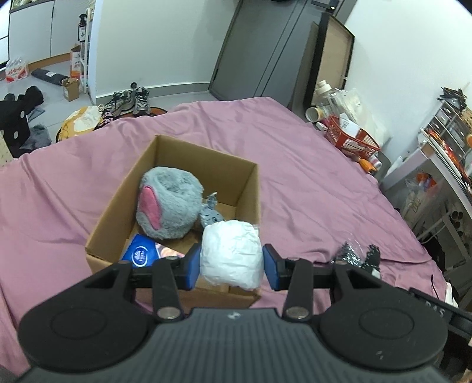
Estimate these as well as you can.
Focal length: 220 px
(1) Compute the norm of the vector from the cardboard box at pixel (69, 84) to the small grey toy at pixel (209, 216). Report lengths in inches. A rough figure will do. Just the number.
Solution: 57
(2) If you stretched a string from the pink ear at pixel (148, 205) straight to the red basket at pixel (362, 145), how long would it be, in inches? A rough figure will do. Just the number.
Solution: 27
(3) Which is more close to camera, the red basket or the pink ear?
Solution: pink ear
(4) Need depth of the pink bedsheet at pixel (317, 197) from the camera. Report lengths in inches. A rough figure will do. Just the number.
Solution: 17
(5) Which of the cardboard box at pixel (69, 84) and the small grey toy at pixel (209, 216) is the camera farther from?
Solution: cardboard box
(6) how big is the pink ear lengthwise
Report lengths in inches. A rough figure will do. Just the number.
Solution: 2
